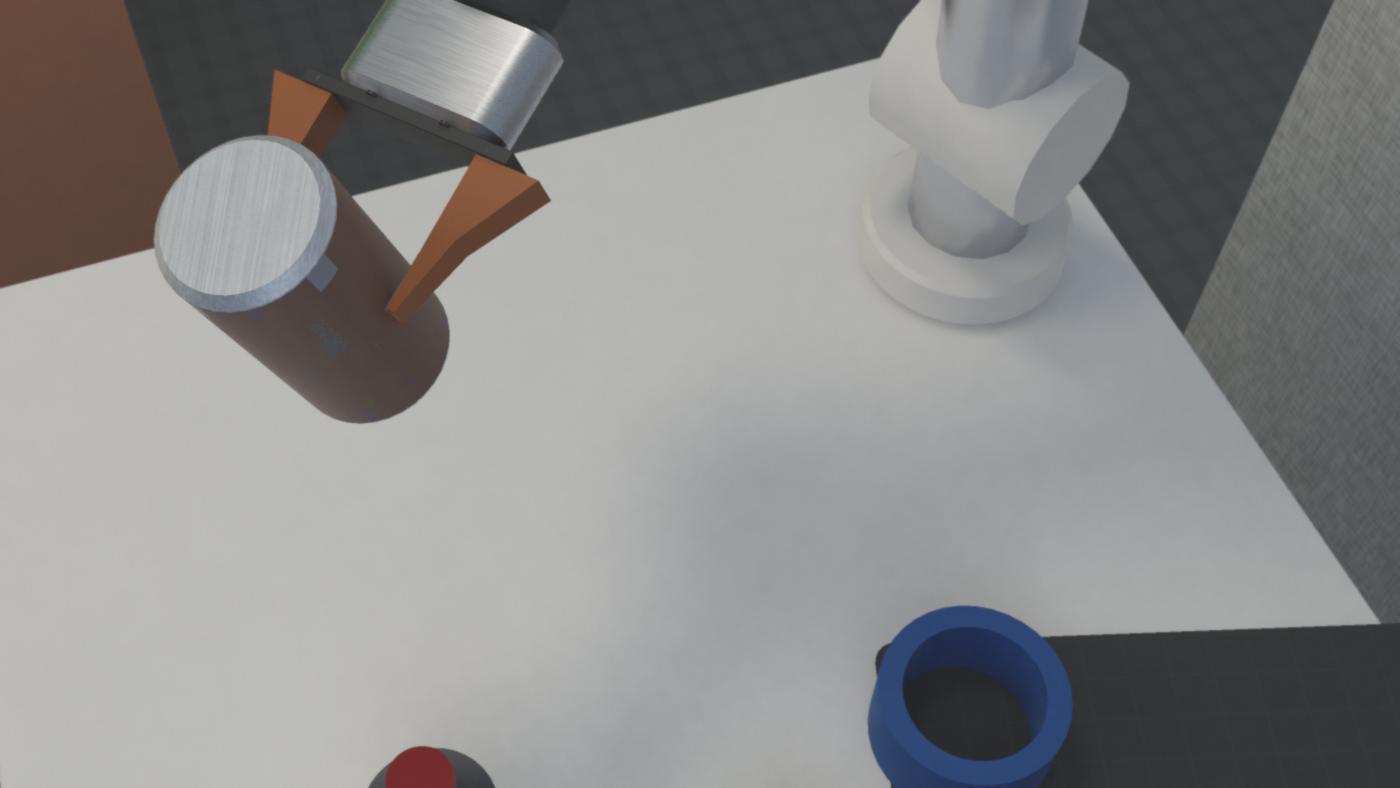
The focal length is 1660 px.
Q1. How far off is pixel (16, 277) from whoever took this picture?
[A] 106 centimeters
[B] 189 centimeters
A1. B

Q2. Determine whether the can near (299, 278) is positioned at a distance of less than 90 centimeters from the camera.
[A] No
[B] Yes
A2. B

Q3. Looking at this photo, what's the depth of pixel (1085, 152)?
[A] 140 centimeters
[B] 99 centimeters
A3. B

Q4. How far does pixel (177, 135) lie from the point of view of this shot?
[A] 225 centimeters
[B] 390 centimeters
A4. A

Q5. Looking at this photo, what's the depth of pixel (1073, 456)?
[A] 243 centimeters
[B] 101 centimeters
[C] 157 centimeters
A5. B

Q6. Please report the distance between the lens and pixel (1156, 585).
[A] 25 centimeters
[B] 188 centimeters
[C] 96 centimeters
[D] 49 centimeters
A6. C

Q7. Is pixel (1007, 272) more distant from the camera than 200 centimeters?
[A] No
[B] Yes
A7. A

